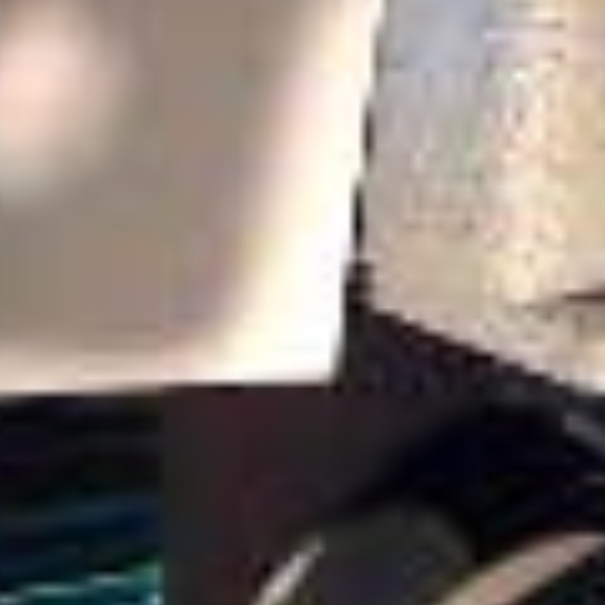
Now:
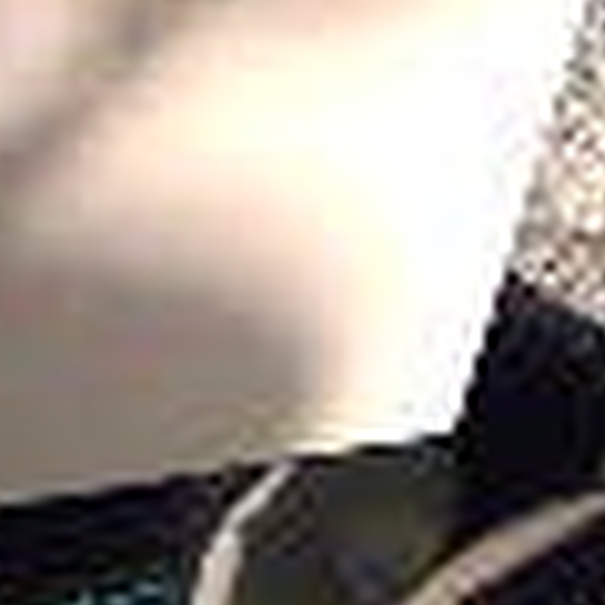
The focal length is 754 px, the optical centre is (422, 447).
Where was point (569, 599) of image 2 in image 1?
out of view
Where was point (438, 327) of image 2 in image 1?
[307, 298]
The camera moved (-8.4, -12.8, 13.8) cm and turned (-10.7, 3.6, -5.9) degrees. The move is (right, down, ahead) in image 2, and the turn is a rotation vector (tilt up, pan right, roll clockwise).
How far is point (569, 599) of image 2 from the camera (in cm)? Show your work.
Same point in image 1: out of view, so can't triangulate
Depth ~ 95.8 cm
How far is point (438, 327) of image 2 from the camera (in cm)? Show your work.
Same point in image 1: (307, 298)
Lens distortion: small
Corrected for the turn = (307, 298) rotated by (10.7, -3.6, 5.9) degrees = (274, 127)
Shift in y = 127 - 327 = -200 px
Pixels from centre = 127 - 447 = -320 px
Depth = (focal length * move down - pixels from centre * move ahead) / shift = (754 * (-12.8) - (-320) * 13.8) / (-200) = (-9651.2 - (-4416)) / (-200) = -5235.2 / (-200) = 26.2 cm
